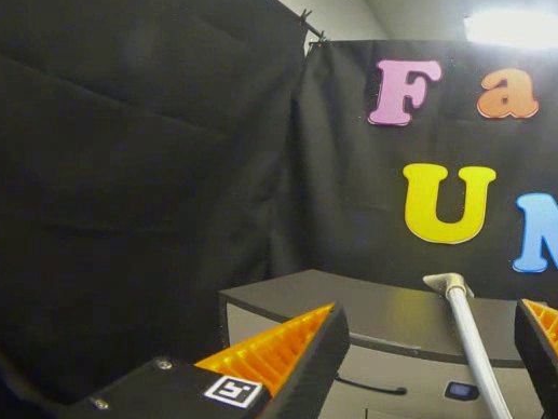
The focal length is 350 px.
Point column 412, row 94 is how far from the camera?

about 1162 mm

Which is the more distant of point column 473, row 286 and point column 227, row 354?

point column 473, row 286

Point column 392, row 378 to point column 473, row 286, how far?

about 699 mm

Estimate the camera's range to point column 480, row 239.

about 999 mm

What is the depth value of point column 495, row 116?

about 1034 mm

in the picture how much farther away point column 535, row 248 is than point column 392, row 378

about 447 mm

